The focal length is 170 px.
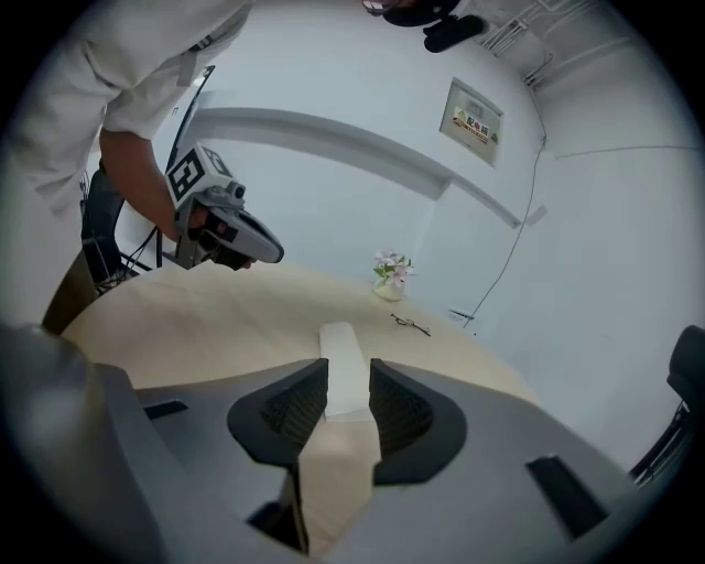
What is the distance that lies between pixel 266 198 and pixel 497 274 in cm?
171.0

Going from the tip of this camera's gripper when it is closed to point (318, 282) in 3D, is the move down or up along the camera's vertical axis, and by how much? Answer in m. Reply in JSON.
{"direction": "up", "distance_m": 0.040}

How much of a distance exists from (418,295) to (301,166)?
1.091 metres

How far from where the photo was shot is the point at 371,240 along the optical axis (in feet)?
3.374

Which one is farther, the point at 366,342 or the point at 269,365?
the point at 366,342

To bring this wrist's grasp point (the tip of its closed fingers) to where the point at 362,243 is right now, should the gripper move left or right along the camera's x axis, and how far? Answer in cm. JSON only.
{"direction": "right", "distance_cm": 6.3}

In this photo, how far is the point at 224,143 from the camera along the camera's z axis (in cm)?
75.6

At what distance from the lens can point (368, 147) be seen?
86.0cm

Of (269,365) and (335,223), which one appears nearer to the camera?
(269,365)

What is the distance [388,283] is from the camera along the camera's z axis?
1.901ft

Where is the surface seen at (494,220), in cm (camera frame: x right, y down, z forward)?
(98.8, -40.9, 94.0)

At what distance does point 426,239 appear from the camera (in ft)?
3.356

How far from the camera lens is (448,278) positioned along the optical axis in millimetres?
1031

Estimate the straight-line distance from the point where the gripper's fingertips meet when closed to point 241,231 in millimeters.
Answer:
204

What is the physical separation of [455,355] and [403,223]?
2.772 ft

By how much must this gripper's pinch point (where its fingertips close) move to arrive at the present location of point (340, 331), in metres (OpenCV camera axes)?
(-0.016, 0.038, 0.175)

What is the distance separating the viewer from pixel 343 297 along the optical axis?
1.661 ft

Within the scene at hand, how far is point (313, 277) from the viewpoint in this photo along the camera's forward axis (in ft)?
1.954

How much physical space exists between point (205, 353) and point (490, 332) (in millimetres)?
1634

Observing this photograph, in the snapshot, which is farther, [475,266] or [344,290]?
[475,266]

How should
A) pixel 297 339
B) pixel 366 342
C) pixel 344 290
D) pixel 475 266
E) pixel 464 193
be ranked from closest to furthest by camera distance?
pixel 297 339
pixel 366 342
pixel 344 290
pixel 464 193
pixel 475 266

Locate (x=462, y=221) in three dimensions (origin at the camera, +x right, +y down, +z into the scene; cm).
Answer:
(69.2, -36.4, 93.2)

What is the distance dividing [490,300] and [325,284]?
1.276 metres

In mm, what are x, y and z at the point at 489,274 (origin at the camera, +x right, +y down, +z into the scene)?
(1010, -29, 1044)

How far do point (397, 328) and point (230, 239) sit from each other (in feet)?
1.344

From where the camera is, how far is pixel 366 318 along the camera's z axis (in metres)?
0.426

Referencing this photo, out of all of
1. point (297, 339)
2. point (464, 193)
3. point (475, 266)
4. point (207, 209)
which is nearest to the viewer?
point (207, 209)
